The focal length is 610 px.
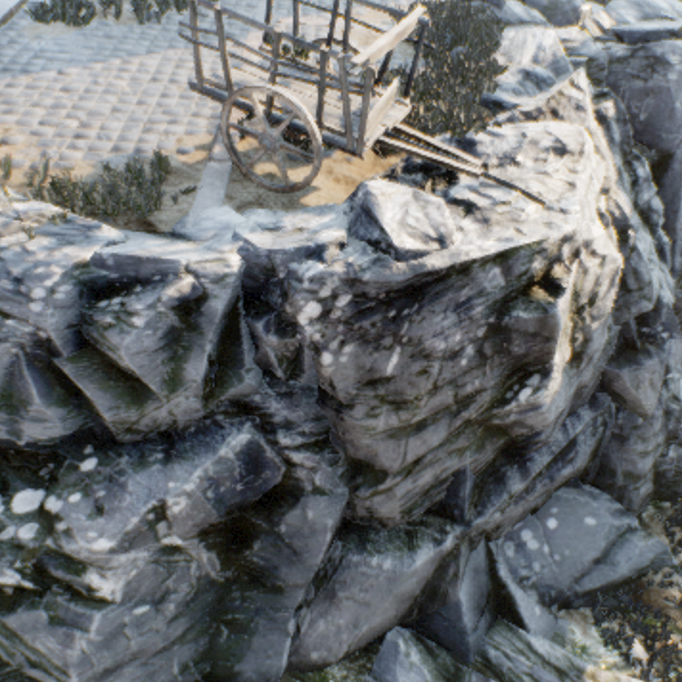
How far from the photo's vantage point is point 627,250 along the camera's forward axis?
326 inches

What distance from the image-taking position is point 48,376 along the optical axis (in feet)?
20.0

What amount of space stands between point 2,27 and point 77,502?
7.71m

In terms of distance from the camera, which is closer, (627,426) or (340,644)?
(340,644)

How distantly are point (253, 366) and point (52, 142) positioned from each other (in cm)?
377

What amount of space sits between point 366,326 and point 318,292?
0.61 meters

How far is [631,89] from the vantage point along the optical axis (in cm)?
1045

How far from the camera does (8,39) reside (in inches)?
373

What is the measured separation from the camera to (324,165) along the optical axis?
290 inches

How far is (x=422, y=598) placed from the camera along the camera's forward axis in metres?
9.64

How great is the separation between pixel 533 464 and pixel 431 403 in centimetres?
365

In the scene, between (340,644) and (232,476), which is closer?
(232,476)

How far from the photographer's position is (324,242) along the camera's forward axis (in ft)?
18.8

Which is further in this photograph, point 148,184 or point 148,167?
point 148,167

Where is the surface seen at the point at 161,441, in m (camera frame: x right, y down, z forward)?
(-1.86, 1.04, 6.67)

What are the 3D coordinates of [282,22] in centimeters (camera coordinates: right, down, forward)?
(-100, -565, 1070)

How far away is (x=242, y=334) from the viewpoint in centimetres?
612

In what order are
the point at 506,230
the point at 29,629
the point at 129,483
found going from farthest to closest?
the point at 29,629, the point at 129,483, the point at 506,230

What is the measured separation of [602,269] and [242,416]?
4.51m

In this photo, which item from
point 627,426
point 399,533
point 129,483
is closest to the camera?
point 129,483

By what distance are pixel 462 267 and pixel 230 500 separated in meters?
3.66

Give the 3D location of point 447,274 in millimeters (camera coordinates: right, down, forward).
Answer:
(1053, -654, 5892)

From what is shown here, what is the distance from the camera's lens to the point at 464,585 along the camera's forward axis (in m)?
9.69
